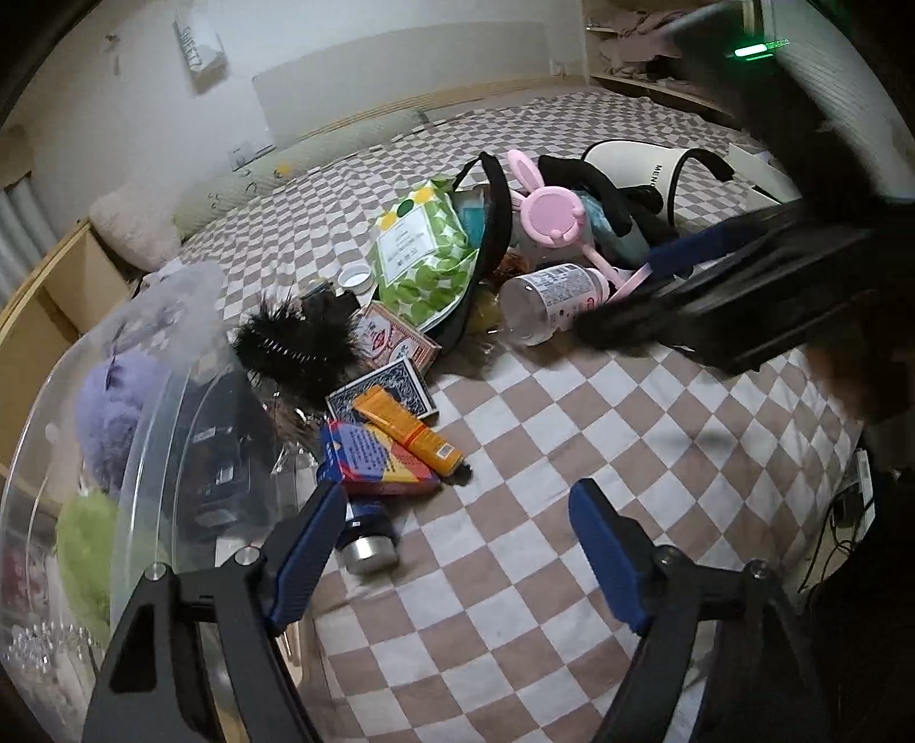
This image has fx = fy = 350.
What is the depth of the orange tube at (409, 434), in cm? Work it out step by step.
Actual span ≈ 10.2 cm
Endpoints: (361, 394), (455, 472)
Apparent span = √((455 − 361)² + (472 − 394)²) = 122 px
Distance from the camera = focal length × actual span / apparent span = 350 × 10.2 / 122 = 29.3 cm
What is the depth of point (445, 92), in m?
0.945
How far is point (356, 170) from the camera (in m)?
0.770
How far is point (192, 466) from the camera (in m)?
0.193
